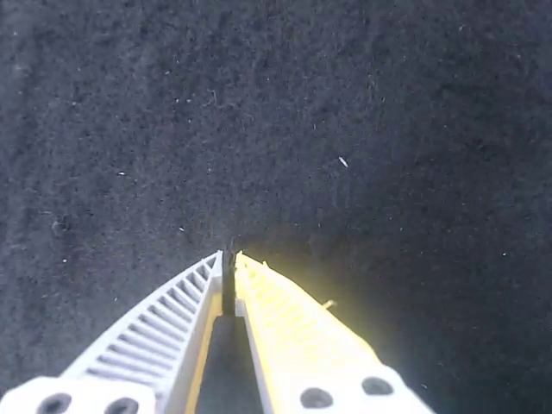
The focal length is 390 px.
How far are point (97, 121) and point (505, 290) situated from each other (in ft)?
0.500

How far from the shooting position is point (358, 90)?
0.452 feet

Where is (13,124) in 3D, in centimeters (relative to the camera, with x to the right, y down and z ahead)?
(-9.2, -2.8, 14.2)

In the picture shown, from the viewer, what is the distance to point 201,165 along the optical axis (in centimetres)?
13.8

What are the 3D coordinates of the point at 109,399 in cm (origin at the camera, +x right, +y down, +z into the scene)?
(-2.6, 3.4, 6.7)

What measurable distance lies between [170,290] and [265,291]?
0.083ft

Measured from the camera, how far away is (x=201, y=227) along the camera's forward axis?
0.136 m

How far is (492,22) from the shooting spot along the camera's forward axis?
0.452 feet

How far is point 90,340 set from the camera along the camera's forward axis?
0.135 meters

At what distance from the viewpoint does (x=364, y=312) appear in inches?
5.21

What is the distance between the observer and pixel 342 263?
0.438 feet

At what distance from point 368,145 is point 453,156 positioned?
2.9 centimetres

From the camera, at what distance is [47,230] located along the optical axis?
13.9 centimetres

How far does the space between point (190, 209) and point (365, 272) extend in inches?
2.52

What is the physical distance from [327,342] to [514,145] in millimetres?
100

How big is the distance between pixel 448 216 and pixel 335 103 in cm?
5.5

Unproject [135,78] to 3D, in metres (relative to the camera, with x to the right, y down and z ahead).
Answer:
(-0.047, -0.044, 0.142)

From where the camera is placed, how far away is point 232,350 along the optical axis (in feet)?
0.430
